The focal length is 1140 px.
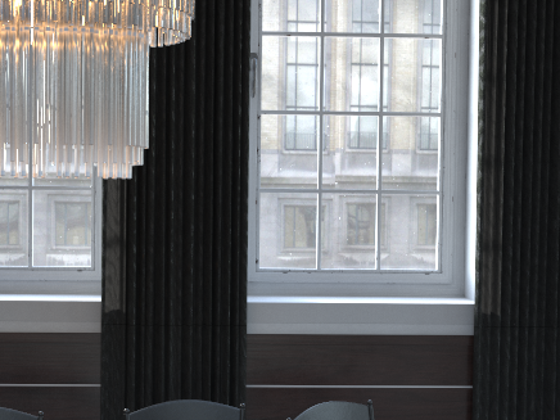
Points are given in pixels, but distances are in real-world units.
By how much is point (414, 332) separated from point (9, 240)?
1.80m

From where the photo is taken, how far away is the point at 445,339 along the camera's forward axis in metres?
4.75

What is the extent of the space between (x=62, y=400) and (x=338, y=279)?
1319 mm

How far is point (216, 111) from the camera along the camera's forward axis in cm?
462

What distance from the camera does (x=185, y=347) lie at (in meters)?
4.61

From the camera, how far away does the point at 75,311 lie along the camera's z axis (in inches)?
182

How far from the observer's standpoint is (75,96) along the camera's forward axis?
270cm

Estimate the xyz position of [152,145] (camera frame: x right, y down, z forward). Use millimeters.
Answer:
(-514, -257, 4562)

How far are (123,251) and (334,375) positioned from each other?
40.0 inches

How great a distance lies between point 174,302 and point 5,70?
6.72 ft

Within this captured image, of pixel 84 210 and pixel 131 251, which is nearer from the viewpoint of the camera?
pixel 131 251

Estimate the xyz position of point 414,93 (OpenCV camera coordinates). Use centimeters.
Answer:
(59, -52, 511)

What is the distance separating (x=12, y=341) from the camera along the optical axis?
15.1 ft

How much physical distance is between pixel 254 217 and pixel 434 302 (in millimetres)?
865

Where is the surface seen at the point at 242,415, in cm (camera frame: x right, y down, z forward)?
(-13, 69, 382)

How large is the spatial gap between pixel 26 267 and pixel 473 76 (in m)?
2.12

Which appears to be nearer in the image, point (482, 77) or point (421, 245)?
point (482, 77)

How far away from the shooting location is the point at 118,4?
269cm

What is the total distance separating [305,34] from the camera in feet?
16.5

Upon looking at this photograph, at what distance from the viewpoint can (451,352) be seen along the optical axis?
15.6 feet
